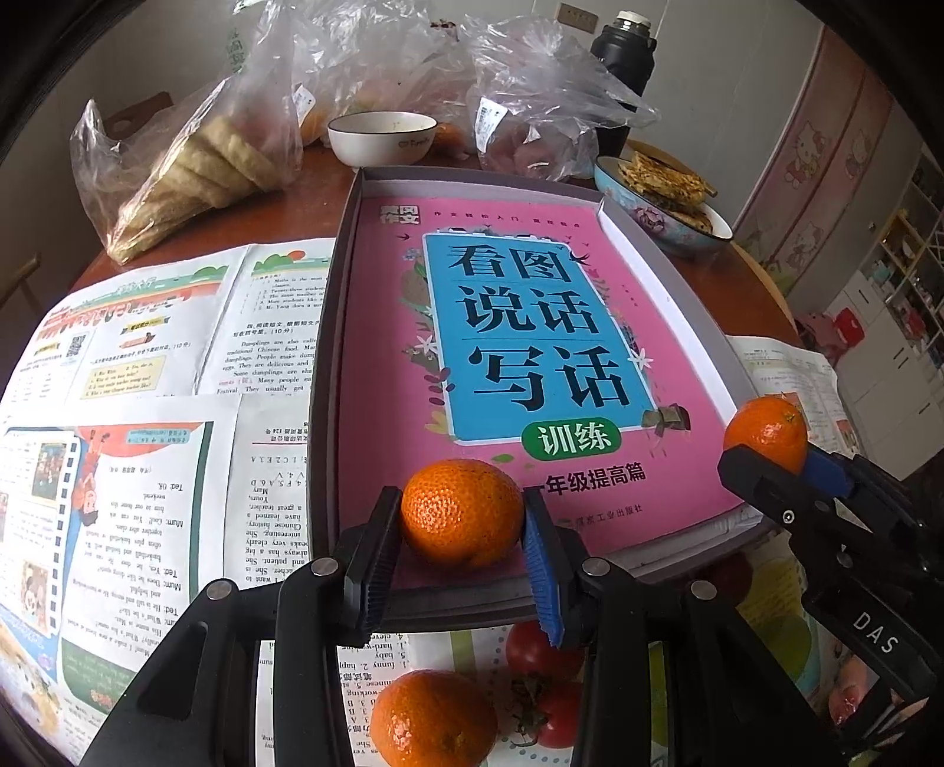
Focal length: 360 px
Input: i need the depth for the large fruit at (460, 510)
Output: Roughly 10.0 centimetres from the viewpoint.
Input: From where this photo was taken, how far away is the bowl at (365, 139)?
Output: The camera is 25.9 centimetres from the bowl at (365, 139).
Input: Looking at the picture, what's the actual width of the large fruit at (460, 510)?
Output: Probably around 3.7 centimetres.
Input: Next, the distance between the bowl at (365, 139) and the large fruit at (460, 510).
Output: About 32.7 centimetres apart.
